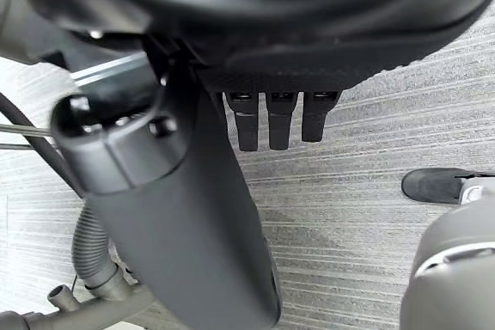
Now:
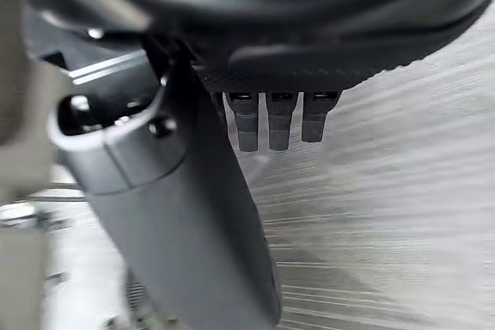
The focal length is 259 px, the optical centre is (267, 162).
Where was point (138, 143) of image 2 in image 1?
on the gripper
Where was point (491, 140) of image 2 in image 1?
[468, 105]
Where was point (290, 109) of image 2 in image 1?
on the gripper
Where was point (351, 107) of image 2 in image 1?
hidden
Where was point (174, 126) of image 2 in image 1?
on the gripper
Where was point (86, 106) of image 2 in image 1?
on the gripper
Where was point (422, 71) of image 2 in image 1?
hidden
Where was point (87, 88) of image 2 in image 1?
on the gripper
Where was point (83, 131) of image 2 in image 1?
on the gripper
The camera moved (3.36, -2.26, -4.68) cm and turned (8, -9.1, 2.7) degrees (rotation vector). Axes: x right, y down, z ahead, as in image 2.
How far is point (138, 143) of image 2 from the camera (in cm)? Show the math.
Match in image 1: it moves with the camera, so can't triangulate
Depth ≈ 4.6 cm
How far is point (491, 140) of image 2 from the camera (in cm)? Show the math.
Match in image 1: (468, 105)
Lens distortion: small
Without the rotation = (468, 105) rotated by (-8, 9.1, -2.7) degrees = (534, 125)
Shift in x = 534 - 491 = 43 px
Pixels from centre = 534 - 267 = 267 px
Depth = (focal length · move right - pixels from centre · move ahead) / shift = (259 · 3.36 - 267 · (-4.68)) / 43 = (870.24 - (-1249.56)) / 43 = 2119.8 / 43 = 49.3 cm
